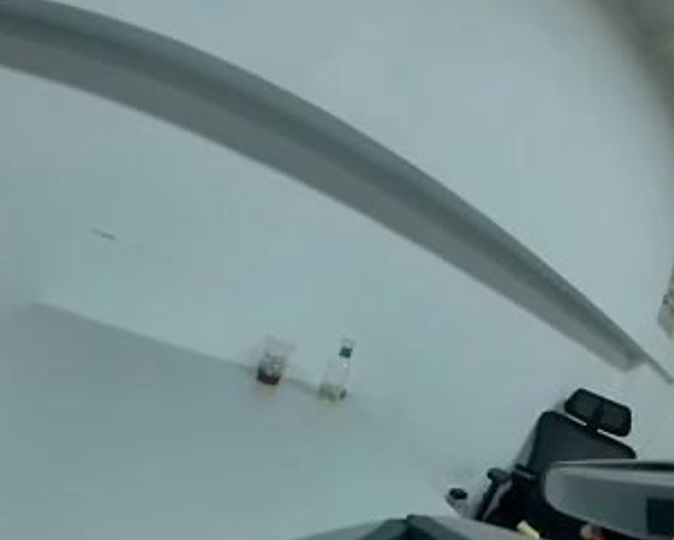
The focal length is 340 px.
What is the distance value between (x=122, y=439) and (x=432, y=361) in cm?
100.1

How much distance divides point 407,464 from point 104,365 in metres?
0.685

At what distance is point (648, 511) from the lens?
9.3 cm

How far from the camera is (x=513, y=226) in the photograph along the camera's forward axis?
1066 mm

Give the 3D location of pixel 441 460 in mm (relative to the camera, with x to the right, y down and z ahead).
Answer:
(420, 783, 1216)

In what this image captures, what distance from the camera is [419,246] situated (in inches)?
44.42

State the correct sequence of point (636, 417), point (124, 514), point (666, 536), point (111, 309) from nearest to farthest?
point (666, 536) → point (124, 514) → point (111, 309) → point (636, 417)

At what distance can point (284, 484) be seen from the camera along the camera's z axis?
0.458m

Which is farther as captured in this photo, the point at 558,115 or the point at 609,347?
the point at 609,347

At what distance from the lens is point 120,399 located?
53.6 centimetres

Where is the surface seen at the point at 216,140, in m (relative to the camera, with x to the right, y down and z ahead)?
(-0.331, -0.359, 0.948)

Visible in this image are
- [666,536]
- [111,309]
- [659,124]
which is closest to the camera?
[666,536]

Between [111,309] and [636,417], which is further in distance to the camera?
[636,417]

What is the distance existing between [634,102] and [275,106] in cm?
164.3

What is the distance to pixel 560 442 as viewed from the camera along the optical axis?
1254 mm

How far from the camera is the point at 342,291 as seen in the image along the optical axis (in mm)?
1065

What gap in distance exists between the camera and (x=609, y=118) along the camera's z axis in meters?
1.206

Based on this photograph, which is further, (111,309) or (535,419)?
(535,419)

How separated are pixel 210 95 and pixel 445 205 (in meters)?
0.778

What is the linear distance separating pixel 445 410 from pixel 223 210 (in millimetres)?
1049

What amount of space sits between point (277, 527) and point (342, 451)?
306 millimetres

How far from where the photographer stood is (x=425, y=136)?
37.92 inches

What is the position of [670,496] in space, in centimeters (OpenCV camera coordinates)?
(15.5, 9.9, 8.9)
